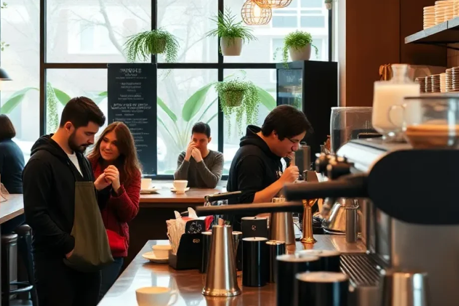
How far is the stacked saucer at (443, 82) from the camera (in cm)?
515.4
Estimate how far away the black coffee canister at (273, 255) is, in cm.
257.6
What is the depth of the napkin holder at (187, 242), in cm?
286.1
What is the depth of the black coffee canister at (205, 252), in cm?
272.1
